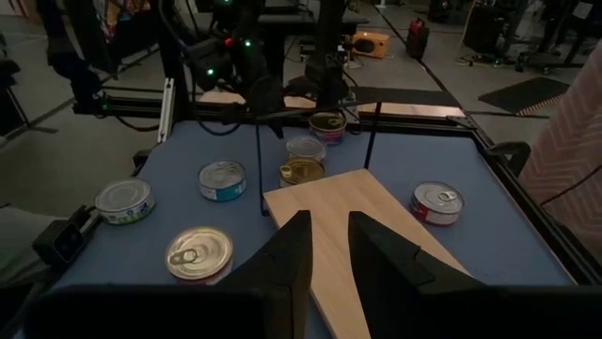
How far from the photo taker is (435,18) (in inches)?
218.92

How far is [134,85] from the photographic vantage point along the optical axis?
3031 mm

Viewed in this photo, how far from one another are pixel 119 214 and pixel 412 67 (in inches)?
157.56

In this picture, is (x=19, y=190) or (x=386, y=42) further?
(x=386, y=42)

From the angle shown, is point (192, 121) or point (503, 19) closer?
point (192, 121)

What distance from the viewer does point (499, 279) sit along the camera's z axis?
437mm

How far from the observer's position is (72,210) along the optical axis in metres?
1.600

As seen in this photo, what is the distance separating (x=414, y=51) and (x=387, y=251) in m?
4.639

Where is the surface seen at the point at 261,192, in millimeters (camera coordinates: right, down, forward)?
(-67, 34, 487)

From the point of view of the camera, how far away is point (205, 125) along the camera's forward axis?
2.419ft

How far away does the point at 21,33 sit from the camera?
12.758ft

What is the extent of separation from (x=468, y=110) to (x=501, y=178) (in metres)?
2.643

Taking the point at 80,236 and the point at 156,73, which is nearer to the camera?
the point at 80,236

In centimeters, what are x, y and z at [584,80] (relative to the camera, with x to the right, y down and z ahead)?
(131.9, -42.5, 142.6)

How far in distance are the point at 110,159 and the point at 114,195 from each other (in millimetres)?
1750

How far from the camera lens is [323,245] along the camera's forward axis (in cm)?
41.1

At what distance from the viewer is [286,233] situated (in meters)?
0.085

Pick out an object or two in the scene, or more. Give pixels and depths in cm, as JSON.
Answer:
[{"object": "board", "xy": [331, 226], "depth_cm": 43.9}]
